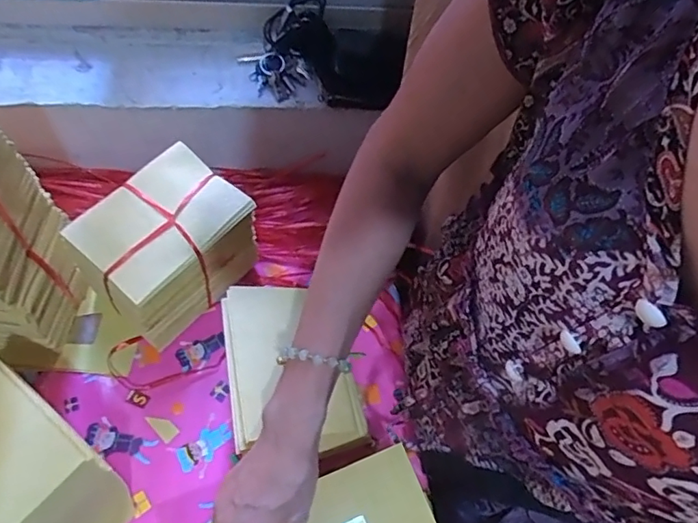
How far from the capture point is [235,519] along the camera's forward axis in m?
0.38

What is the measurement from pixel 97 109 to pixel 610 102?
1.991 ft

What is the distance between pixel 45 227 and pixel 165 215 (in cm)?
12.8

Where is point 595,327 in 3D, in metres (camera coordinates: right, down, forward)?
(0.113, 0.030, 0.241)

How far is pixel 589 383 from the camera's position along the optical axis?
24.2cm

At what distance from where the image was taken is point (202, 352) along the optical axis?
2.024ft

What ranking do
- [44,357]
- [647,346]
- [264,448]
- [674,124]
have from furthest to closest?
[44,357] → [264,448] → [647,346] → [674,124]

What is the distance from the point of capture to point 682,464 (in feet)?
0.66

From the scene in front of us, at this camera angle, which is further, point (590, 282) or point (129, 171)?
point (129, 171)

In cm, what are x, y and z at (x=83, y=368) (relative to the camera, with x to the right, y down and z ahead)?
(-30.4, 12.2, 60.0)

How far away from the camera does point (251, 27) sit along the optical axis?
25.98 inches

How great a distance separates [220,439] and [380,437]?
0.576 ft

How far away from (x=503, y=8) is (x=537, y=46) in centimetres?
2.6

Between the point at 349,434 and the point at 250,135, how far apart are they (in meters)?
0.40

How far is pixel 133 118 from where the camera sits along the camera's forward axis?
2.151ft

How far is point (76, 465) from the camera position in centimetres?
41.6

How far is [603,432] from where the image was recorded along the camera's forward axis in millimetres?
235

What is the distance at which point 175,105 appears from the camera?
0.64 m

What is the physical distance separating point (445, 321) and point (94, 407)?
1.353ft

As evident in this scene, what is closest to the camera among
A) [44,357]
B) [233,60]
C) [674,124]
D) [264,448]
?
[674,124]

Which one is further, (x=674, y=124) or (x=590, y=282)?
(x=590, y=282)

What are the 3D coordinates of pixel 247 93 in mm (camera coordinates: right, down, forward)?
(-126, -208, 647)

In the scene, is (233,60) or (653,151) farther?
(233,60)
